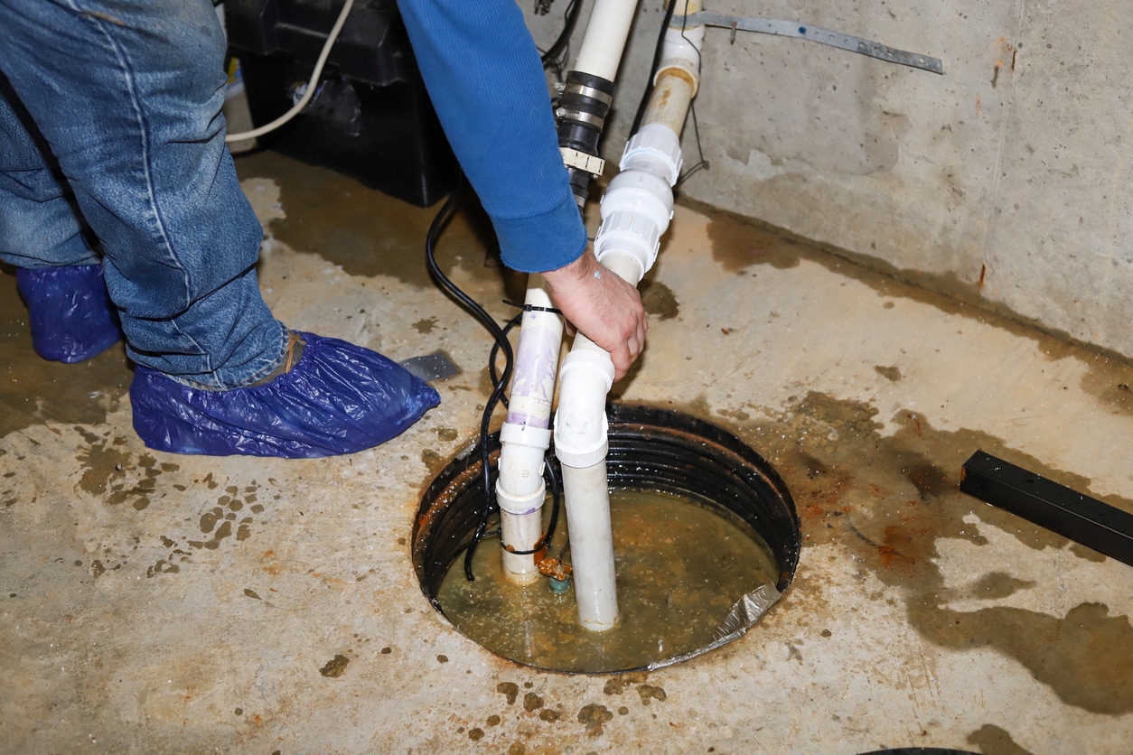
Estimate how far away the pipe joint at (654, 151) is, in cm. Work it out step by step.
Endpoints: (626, 144), (682, 162)
Physical size: about 10.9 cm
Apparent size = sqrt((682 - 626)^2 + (162 - 144)^2) = 59 px
Focal length: about 970 px
Depth = focal length * physical size / apparent size = 970 * 10.9 / 59 = 179.2 cm
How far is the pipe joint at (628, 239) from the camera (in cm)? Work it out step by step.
Endpoints: (598, 231), (658, 248)
Physical size: about 10.4 cm
Apparent size = sqrt((658 - 598)^2 + (248 - 231)^2) = 62 px
Depth = focal length * physical size / apparent size = 970 * 10.4 / 62 = 162.7 cm
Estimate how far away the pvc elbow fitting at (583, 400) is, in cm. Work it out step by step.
Endpoints: (588, 348), (578, 468)
Physical size: about 17.6 cm
Apparent size = sqrt((588 - 578)^2 + (468 - 348)^2) = 120 px
Depth = focal length * physical size / apparent size = 970 * 17.6 / 120 = 142.3 cm
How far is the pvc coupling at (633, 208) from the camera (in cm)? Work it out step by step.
Endpoints: (656, 123), (603, 260)
Physical size: about 25.4 cm
Apparent size = sqrt((656 - 603)^2 + (260 - 123)^2) = 147 px
Depth = focal length * physical size / apparent size = 970 * 25.4 / 147 = 167.6 cm
